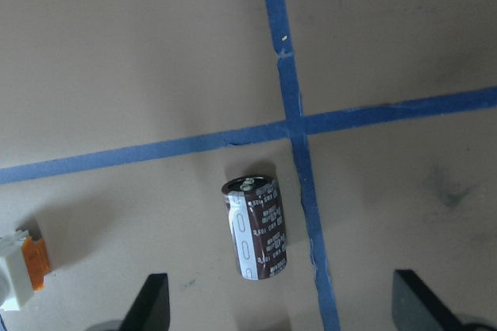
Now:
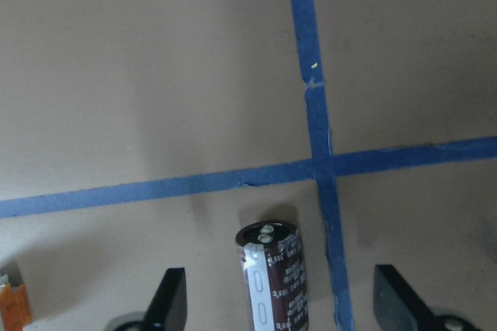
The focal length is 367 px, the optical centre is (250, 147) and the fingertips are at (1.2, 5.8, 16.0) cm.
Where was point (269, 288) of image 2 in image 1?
[250, 228]
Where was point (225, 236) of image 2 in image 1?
[214, 189]
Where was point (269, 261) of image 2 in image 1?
[249, 205]
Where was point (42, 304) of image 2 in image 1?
[59, 255]
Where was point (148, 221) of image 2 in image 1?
[147, 178]
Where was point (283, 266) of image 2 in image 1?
[261, 209]
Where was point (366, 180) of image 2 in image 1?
[333, 137]
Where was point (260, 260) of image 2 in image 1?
[242, 204]
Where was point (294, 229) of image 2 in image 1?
[271, 179]
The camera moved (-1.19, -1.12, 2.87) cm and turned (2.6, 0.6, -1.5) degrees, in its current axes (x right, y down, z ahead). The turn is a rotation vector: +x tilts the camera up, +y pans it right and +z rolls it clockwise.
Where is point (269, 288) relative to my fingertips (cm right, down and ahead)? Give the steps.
Match in image 1: (250, 228)
Lens distortion: small
Corrected for the turn = (250, 228) rotated by (-2.6, -0.6, 1.5) degrees = (244, 246)
Shift in y = 246 - 288 = -42 px
Pixels from centre = 246 - 147 = 99 px
Depth = (focal length * move down - pixels from centre * move ahead) / shift = (367 * (-1.12) - 99 * 2.87) / (-42) = (-411.04 - 284.13) / (-42) = -695.17 / (-42) = 16.6 cm
Right of the camera = (x - centre x) * depth / focal length = (269 - 250) * 16.6 / 367 = 0.9 cm
Down from the camera = (y - centre y) * depth / focal length = (288 - 147) * 16.6 / 367 = 6.4 cm
Offset = (right, down, depth) - fingertips = (0.9, 6.4, 16.6) - (1.2, 5.8, 16.0) = (-0.3, 0.6, 0.6) cm
Would the fingertips close on that exact spot? yes
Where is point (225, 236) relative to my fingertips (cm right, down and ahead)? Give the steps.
Match in image 1: (214, 189)
Lens distortion: small
Corrected for the turn = (214, 189) rotated by (-2.6, -0.6, 1.5) degrees = (209, 205)
Shift in y = 205 - 236 = -31 px
Pixels from centre = 205 - 147 = 58 px
Depth = (focal length * move down - pixels from centre * move ahead) / shift = (367 * (-1.12) - 58 * 2.87) / (-31) = (-411.04 - 166.46) / (-31) = -577.5 / (-31) = 18.6 cm
Right of the camera = (x - centre x) * depth / focal length = (225 - 250) * 18.6 / 367 = -1.3 cm
Down from the camera = (y - centre y) * depth / focal length = (236 - 147) * 18.6 / 367 = 4.5 cm
Offset = (right, down, depth) - fingertips = (-1.3, 4.5, 18.6) - (1.2, 5.8, 16.0) = (-2.5, -1.3, 2.6) cm
Would the fingertips close on that exact spot? no
